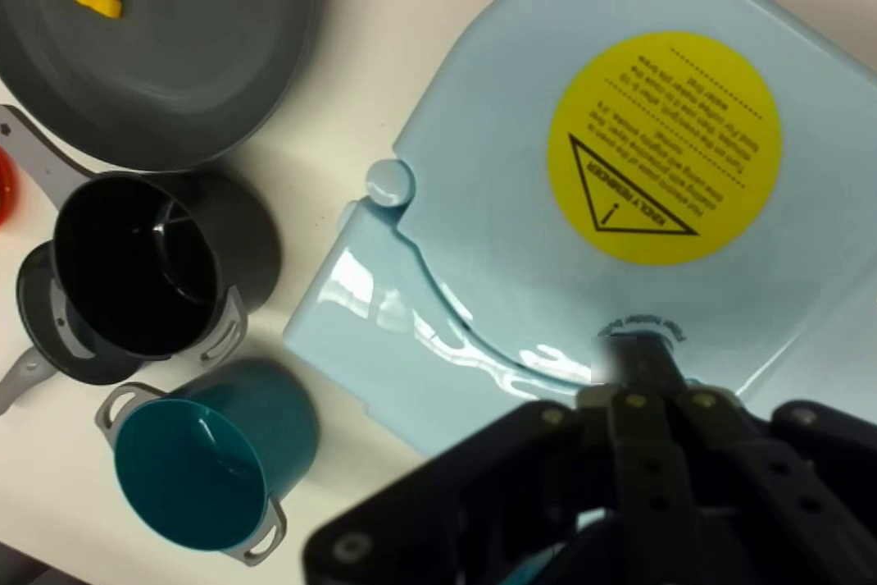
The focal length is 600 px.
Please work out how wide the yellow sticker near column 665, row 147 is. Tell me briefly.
Maybe 65 mm.
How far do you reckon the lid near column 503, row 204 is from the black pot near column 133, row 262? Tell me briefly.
Looks like 352 mm.
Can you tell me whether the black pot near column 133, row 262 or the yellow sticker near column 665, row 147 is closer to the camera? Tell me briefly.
The yellow sticker is the nearer one.
